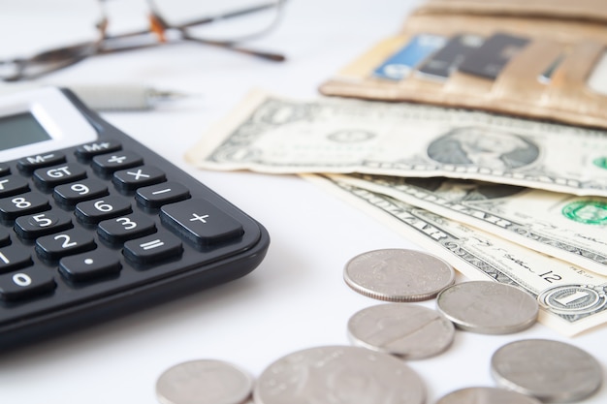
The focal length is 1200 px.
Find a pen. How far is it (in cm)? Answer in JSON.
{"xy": [124, 96], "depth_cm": 43.5}
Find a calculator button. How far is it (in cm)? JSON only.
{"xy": [201, 222], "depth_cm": 29.0}
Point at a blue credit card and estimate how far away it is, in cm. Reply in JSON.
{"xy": [409, 56], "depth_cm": 47.7}
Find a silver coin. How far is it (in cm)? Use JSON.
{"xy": [398, 274], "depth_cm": 29.4}
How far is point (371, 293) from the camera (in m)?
0.286
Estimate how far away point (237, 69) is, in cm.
50.8
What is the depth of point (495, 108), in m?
0.416
